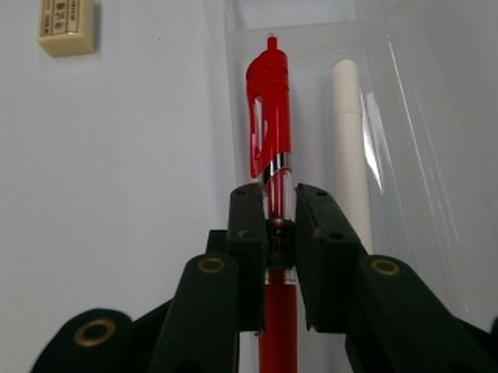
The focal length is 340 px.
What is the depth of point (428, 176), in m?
0.15
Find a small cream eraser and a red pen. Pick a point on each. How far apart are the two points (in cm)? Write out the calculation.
Small cream eraser: at (58, 28), depth ≈ 16.1 cm
Red pen: at (268, 92), depth ≈ 9.9 cm
Gap in the image plane ≈ 10.7 cm
Depth gap = 16.1 - 9.9 = 6.2 cm
Distance = sqrt(gap in the image plane^2 + depth gap^2) = sqrt(10.7^2 + 6.2^2) = 12.4 cm
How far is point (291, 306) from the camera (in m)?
0.09
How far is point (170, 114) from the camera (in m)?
0.16
